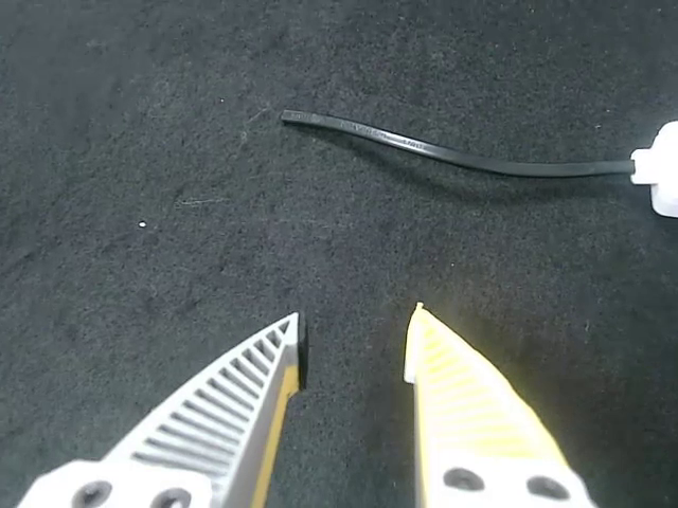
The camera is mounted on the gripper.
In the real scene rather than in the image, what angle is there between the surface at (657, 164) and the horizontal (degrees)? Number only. 15
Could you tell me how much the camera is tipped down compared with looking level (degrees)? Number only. 73
